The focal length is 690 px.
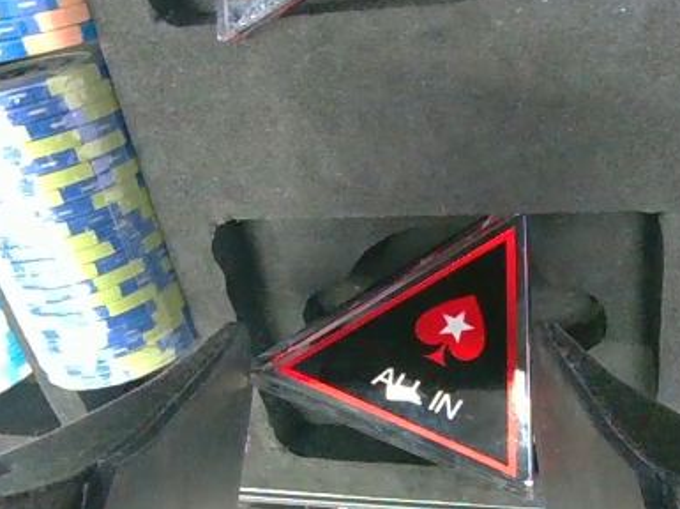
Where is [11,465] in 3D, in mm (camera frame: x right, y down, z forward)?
(-36, 23, 82)

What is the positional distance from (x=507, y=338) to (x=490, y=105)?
0.160 feet

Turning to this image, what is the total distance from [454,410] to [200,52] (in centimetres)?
8.7

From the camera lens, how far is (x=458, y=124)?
12.2 centimetres

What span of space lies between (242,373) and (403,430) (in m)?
0.039

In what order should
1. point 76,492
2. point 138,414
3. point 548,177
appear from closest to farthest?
point 76,492, point 138,414, point 548,177

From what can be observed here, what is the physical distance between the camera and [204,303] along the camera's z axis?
0.525 ft

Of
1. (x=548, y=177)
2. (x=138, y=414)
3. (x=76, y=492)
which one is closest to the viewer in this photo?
(x=76, y=492)

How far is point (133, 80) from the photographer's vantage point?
0.136 meters

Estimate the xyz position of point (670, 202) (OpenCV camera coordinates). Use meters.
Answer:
(0.059, -0.009, 0.117)

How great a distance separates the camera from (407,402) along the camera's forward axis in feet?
0.478

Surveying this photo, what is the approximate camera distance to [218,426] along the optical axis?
11.2 cm

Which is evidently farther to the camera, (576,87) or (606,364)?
(606,364)

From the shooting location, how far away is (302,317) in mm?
164

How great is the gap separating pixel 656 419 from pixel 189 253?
10.2 cm

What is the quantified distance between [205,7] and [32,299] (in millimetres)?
69

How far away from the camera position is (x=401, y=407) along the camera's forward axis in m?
0.146

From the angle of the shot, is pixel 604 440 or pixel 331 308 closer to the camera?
pixel 604 440

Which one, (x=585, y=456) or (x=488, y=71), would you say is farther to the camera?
(x=488, y=71)

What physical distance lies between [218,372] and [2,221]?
0.056 metres

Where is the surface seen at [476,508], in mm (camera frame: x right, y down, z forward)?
(34, 63, 170)

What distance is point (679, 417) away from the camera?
8.5 centimetres

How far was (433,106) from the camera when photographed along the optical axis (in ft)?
0.399
